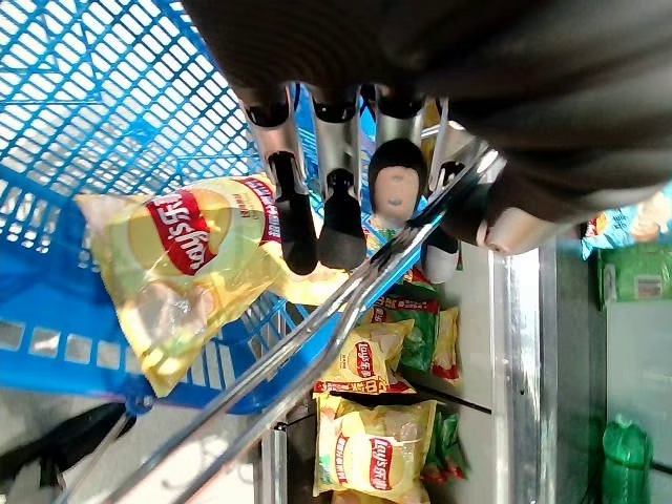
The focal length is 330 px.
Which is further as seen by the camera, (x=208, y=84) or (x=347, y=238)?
(x=208, y=84)

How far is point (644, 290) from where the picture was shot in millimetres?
471

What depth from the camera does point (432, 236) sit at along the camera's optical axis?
0.421ft

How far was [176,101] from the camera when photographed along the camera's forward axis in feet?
0.907

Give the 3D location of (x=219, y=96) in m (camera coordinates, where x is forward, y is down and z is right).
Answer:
(0.289, -0.153, -0.108)

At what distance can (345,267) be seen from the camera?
0.424 feet

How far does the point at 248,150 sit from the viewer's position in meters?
0.331

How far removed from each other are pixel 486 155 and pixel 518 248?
0.031 m

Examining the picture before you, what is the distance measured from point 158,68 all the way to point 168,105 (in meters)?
0.031

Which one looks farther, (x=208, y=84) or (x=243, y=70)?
(x=208, y=84)

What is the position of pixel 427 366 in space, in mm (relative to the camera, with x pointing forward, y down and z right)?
(607, 178, 156)

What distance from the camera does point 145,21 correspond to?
0.724ft

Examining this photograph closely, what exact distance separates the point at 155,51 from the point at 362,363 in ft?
1.641

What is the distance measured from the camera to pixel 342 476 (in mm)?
588

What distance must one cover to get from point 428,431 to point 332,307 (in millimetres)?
538

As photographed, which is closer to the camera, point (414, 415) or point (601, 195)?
point (601, 195)

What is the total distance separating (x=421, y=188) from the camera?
11.0 centimetres
